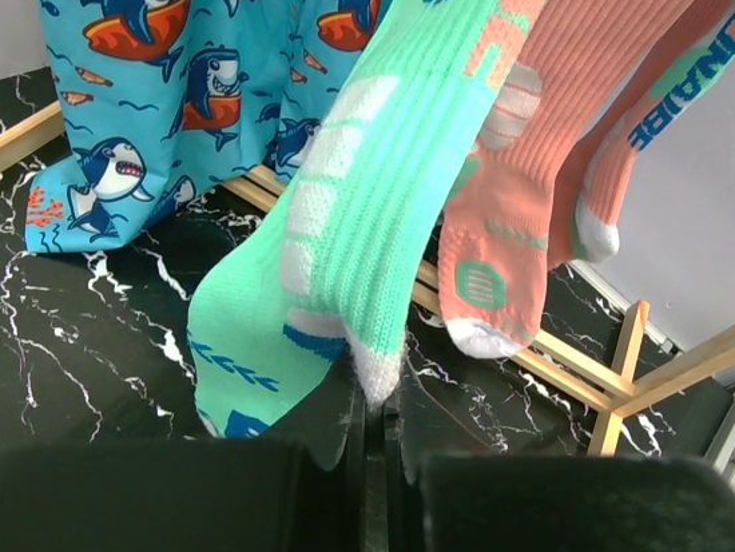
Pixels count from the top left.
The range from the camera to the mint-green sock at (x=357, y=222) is 0.10 meters.
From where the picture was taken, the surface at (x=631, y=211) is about 0.56 meters away.
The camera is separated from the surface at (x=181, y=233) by 0.48 meters.
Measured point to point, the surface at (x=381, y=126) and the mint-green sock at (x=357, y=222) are 0.02 meters apart.
